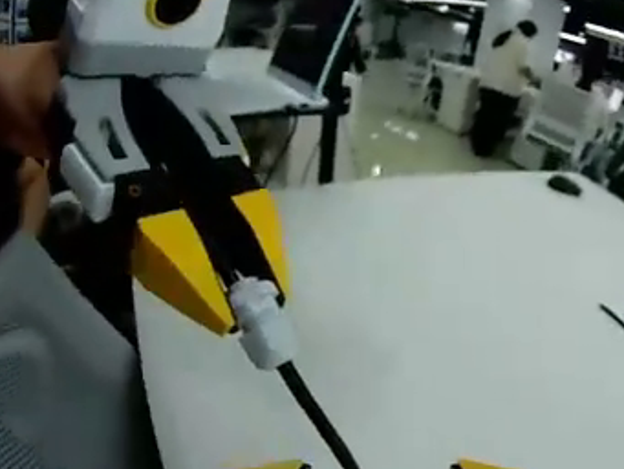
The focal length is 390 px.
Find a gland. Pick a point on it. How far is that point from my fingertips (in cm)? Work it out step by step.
Where the fingertips would meet: at (376, 455), depth: about 12.5 cm
Gland: at (258, 323), depth: about 12.4 cm
Forward = object depth - fingertip depth = 12.4 - 12.5 = -0.1 cm
Right of the fingertips: about -3.9 cm
Down from the fingertips: about -4.7 cm
Straight-line distance = sqrt(forward^2 + right^2 + down^2) = sqrt((-0.1)^2 + (-3.9)^2 + (-4.7)^2) = 6.1 cm
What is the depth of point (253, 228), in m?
0.14
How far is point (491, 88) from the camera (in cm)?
325.7
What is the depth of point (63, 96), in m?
0.11
